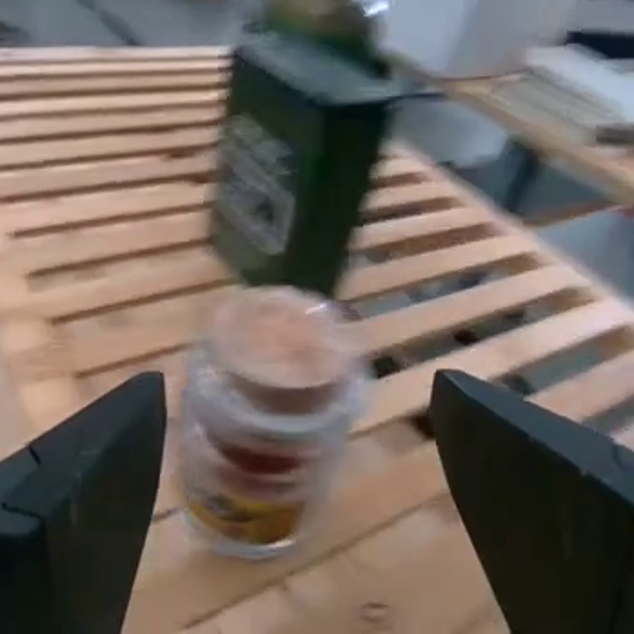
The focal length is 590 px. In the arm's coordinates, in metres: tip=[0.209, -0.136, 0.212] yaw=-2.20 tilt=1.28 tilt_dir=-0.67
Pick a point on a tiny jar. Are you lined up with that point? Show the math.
Tiny jar: pixel (266, 436)
Where the gripper would land if it went straight down: (290, 449)
Error right in the image ≈ -0.005 m
Error up in the image ≈ 0.001 m
Image right, in the arm's axes = (cos(yaw), sin(yaw)) = (cos(-2.20), sin(-2.20)) = (-0.589, -0.808)
Image up, in the arm's axes = (-sin(yaw), cos(yaw)) = (0.808, -0.589)
Move = error right × image right + error up × image up = -0.005 × (-0.589, -0.808) + 0.001 × (0.808, -0.589) = (0.004, 0.003) m
Goal = tip + move = (0.209, -0.136) + (0.004, 0.003) = (0.213, -0.133) m
Distance to move = √(0.004² + 0.003²) = 0.005 m
Lined up (within 0.02 m)? 0.005 < 0.02, so yes
